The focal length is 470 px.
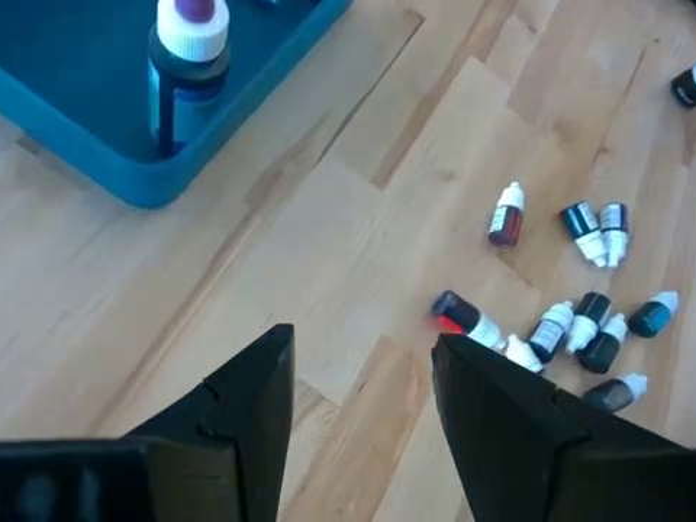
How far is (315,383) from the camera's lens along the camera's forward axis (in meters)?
0.249

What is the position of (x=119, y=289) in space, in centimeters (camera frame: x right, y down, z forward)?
(-11.3, 1.4, 22.7)

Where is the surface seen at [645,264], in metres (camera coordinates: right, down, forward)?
(0.231, 0.003, 0.373)

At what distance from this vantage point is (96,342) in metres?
0.216

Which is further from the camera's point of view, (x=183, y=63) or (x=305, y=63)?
(x=305, y=63)

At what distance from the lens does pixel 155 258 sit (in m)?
0.237

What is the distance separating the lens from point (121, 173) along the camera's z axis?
206 millimetres

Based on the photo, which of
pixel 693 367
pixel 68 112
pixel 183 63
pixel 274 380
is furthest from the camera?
pixel 693 367

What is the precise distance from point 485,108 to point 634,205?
0.491 feet

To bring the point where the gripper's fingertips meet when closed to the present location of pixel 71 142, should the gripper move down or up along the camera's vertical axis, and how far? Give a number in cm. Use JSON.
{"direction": "up", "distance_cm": 7.4}

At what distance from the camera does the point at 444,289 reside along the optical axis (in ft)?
0.974

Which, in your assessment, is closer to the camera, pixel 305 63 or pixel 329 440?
pixel 329 440

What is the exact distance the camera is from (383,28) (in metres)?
0.346

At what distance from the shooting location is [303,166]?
0.286 metres

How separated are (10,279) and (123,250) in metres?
0.051

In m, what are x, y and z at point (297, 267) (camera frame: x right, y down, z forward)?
(-0.029, 0.004, 0.265)

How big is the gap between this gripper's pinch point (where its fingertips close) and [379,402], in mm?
160

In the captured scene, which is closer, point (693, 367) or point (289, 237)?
point (289, 237)

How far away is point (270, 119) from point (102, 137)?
96 mm

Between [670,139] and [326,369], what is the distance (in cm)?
39.1

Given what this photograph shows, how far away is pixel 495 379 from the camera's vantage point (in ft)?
0.260

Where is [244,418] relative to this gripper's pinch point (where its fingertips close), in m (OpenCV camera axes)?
(-0.019, 0.001, -0.047)

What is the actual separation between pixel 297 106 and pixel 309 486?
221 millimetres

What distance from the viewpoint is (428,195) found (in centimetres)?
31.5

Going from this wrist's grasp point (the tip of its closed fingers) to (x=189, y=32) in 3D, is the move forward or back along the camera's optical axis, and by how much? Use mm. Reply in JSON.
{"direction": "forward", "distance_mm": 71}

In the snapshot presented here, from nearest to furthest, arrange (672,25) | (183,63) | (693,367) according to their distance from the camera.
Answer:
1. (183,63)
2. (693,367)
3. (672,25)

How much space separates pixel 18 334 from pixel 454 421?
20.4 centimetres
